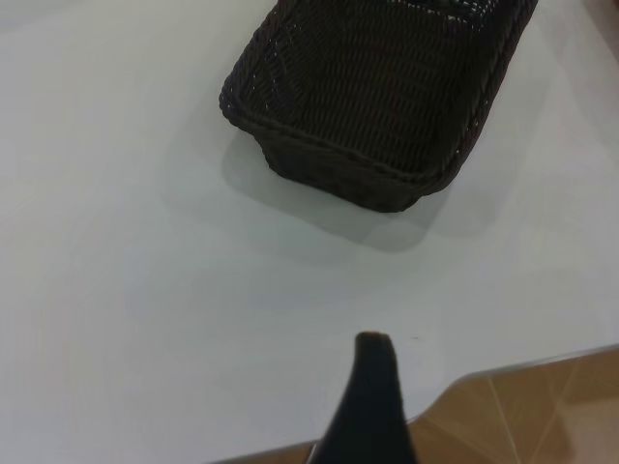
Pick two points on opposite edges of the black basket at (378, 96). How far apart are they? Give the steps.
Physical span ~ 20.4 cm
Opposite edges: (261, 23), (485, 121)
Span in pixels = sqrt((485 - 261)**2 + (121 - 23)**2) = 244 px
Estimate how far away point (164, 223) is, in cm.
53.6
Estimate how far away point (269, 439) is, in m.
0.451
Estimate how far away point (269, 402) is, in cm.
46.4
